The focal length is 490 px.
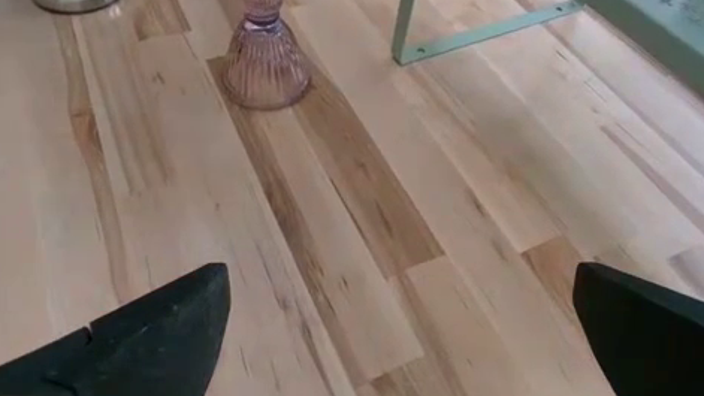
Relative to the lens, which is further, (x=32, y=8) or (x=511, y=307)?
(x=32, y=8)

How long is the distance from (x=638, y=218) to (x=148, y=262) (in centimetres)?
32.3

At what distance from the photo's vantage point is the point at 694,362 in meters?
0.072

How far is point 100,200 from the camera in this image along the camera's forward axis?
307 millimetres

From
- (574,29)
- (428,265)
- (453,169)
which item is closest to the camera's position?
(428,265)

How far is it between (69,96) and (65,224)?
0.116m

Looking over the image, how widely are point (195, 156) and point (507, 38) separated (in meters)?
0.299

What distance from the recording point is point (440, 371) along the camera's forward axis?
0.258 m

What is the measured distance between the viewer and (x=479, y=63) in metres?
0.418

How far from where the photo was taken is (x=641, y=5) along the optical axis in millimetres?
208

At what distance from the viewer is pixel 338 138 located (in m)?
0.354

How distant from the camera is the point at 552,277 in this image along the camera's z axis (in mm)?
298

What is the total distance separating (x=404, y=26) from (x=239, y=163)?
169 millimetres

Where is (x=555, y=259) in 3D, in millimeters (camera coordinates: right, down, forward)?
(131, 39, 306)

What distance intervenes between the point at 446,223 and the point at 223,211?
0.143 metres

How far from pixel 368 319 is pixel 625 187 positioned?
218 mm

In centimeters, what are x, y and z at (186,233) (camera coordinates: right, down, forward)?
(-10.0, 2.2, 29.7)

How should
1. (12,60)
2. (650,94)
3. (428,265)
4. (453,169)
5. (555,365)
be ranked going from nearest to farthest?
(555,365) → (428,265) → (453,169) → (12,60) → (650,94)

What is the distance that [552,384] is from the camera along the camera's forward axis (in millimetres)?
258

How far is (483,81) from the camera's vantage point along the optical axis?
0.405 meters

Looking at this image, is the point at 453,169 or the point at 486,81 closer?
the point at 453,169

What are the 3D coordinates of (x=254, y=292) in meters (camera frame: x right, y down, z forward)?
(-0.055, 0.054, 0.278)

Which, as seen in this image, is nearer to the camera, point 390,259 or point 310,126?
point 390,259
